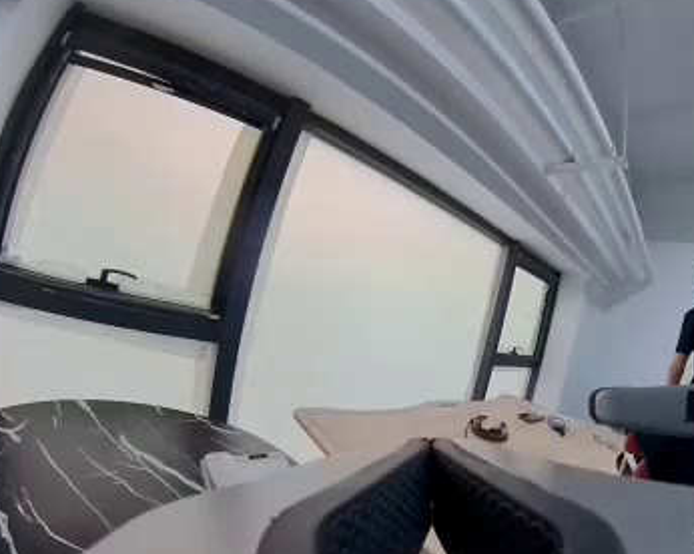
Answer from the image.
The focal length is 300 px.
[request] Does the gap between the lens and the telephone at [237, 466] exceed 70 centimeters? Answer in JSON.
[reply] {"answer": false}
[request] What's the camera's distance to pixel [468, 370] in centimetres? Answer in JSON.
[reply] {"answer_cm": 188}
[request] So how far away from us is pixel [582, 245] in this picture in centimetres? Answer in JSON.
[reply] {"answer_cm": 195}
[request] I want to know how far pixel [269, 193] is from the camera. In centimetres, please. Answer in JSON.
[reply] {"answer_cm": 112}
